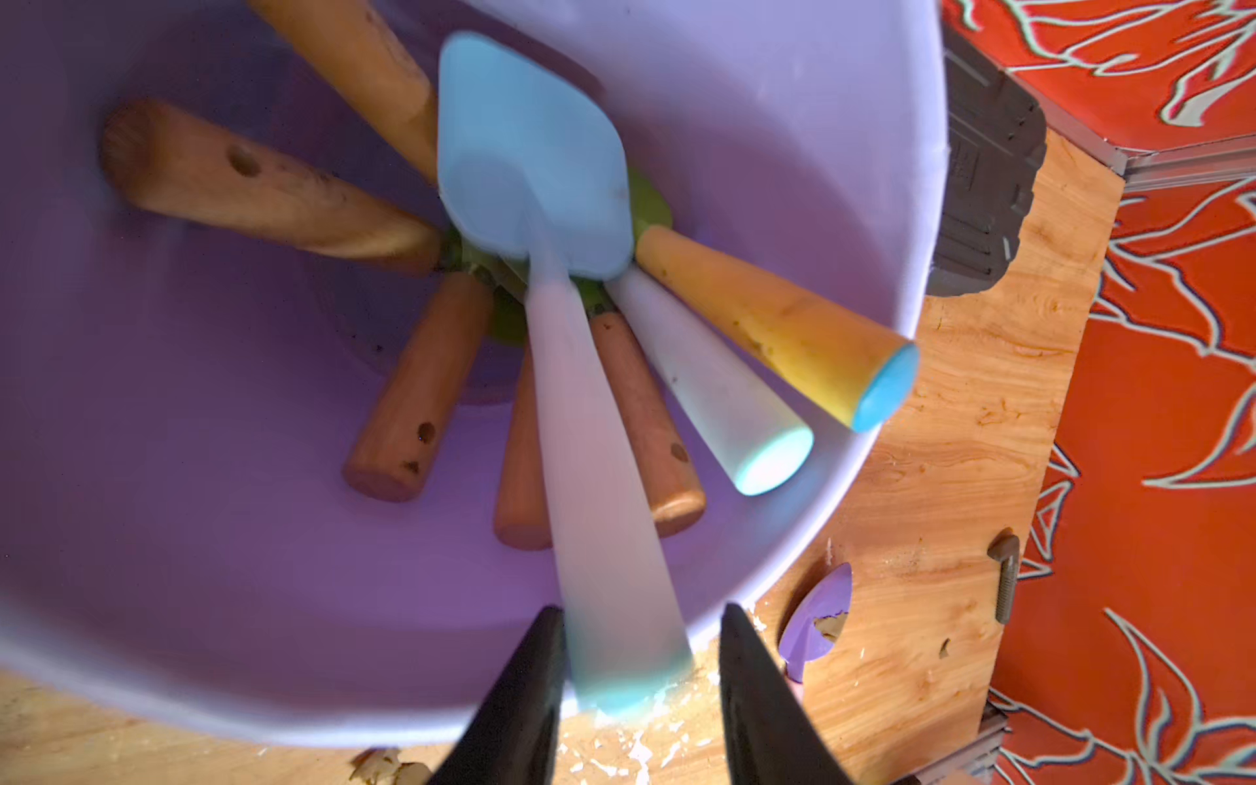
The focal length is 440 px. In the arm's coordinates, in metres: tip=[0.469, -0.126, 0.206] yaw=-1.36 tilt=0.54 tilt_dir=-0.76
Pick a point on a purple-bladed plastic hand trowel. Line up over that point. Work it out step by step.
Purple-bladed plastic hand trowel: at (813, 628)
Spot straight below the gripper: (494, 421)
Error right in the image ≈ 0.273 m
Error up in the image ≈ -0.218 m
Image right, in the arm's axes = (cos(yaw), sin(yaw)) = (cos(-1.36), sin(-1.36)) = (0.209, -0.978)
Image up, in the arm's axes = (-sin(yaw), cos(yaw)) = (0.978, 0.209)
Move = error right × image right + error up × image up = 0.273 × (0.209, -0.978) + (-0.218) × (0.978, 0.209) = (-0.156, -0.313) m
New position = tip + move = (0.469, -0.126) + (-0.156, -0.313) = (0.313, -0.439) m
Distance to move = √((-0.156)² + (-0.313)²) = 0.350 m
Lined up to begin with (within 0.02 m)? 0.350 ≥ 0.02, so no
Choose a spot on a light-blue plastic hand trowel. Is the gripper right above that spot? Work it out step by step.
Light-blue plastic hand trowel: at (530, 161)
Spot straight below the gripper: (494, 421)
Error right in the image ≈ -0.005 m (as if seen from straight overhead; perspective puts the point's pixel right of the landing spot)
Error up in the image ≈ 0.102 m
Image right, in the arm's axes = (cos(yaw), sin(yaw)) = (cos(-1.36), sin(-1.36)) = (0.209, -0.978)
Image up, in the arm's axes = (-sin(yaw), cos(yaw)) = (0.978, 0.209)
Move = error right × image right + error up × image up = -0.005 × (0.209, -0.978) + 0.102 × (0.978, 0.209) = (0.099, 0.026) m
New position = tip + move = (0.469, -0.126) + (0.099, 0.026) = (0.568, -0.100) m
Distance to move = √(0.099² + 0.026²) = 0.102 m
Lined up (within 0.02 m)? 0.102 ≥ 0.02, so no
